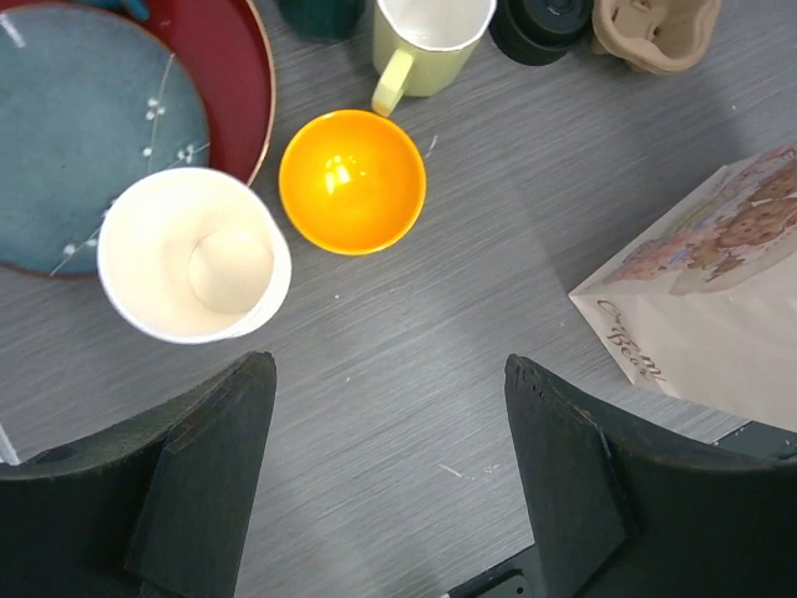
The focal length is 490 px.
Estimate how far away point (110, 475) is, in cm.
6.3
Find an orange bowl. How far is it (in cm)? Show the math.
Position in the image: (353, 173)
Edge pixels: (279, 182), (425, 182)
Span in the image = 425 − 279 = 146 px
Physical span ≈ 11.2 cm
Depth = focal length × physical span / span in the image = 490 × 11.2 / 146 = 37.6 cm
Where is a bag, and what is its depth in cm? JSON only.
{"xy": [693, 305], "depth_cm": 30.6}
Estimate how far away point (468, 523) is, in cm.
44.5
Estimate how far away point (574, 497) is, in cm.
9.2
